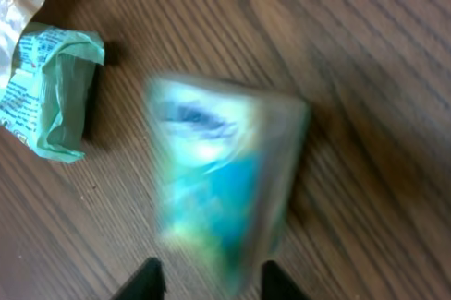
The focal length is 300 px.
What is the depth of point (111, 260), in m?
0.19
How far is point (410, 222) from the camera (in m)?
0.13
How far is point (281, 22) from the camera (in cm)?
13.6
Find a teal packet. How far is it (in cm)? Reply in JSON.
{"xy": [39, 106], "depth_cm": 14.4}
